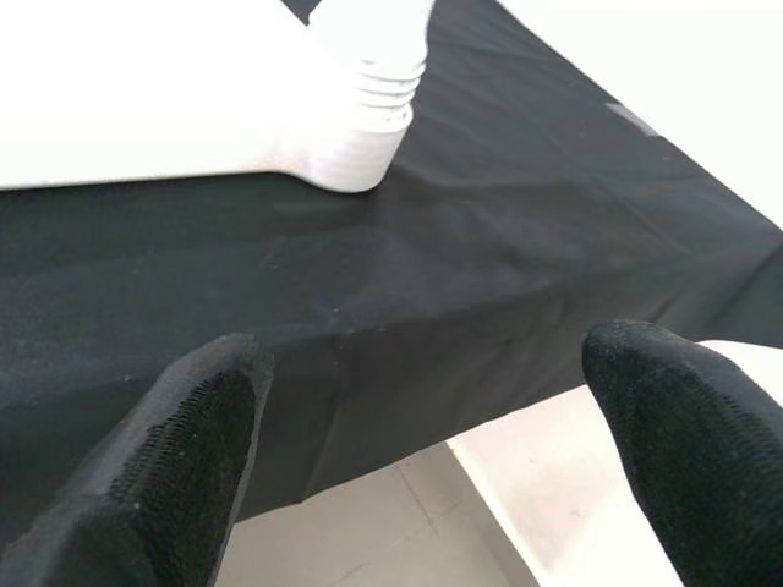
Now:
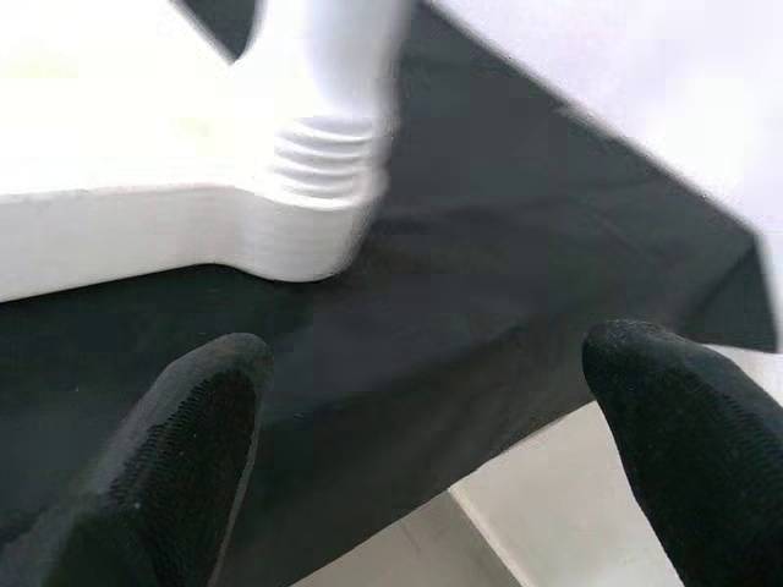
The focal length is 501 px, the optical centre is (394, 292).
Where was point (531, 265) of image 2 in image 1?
[556, 217]
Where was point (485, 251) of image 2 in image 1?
[515, 202]
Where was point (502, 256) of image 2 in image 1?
[530, 207]
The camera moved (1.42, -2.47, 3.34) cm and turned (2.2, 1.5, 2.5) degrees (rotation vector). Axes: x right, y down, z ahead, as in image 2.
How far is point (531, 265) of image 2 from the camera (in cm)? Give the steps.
Same point in image 1: (556, 217)
Lens distortion: small
With the camera's turn undone = (556, 217) rotated by (-2.2, -1.5, -2.5) degrees = (538, 230)
Parallax in y = 230 - 265 = -35 px
Pixels from centre = 230 - 292 = -62 px
Depth = (focal length * move down - pixels from centre * move ahead) / parallax = (501 * (-2.47) - (-62) * 3.34) / (-35) = (-1237.47 - (-207.08)) / (-35) = -1030.39 / (-35) = 29.4 cm
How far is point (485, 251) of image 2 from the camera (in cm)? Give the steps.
Same point in image 1: (515, 202)
Lens distortion: small
With the camera's turn undone = (515, 202) rotated by (-2.2, -1.5, -2.5) degrees = (497, 217)
Parallax in y = 217 - 251 = -34 px
Pixels from centre = 217 - 292 = -75 px
Depth = (focal length * move down - pixels from centre * move ahead) / parallax = (501 * (-2.47) - (-75) * 3.34) / (-34) = (-1237.47 - (-250.5)) / (-34) = -986.97 / (-34) = 29.0 cm
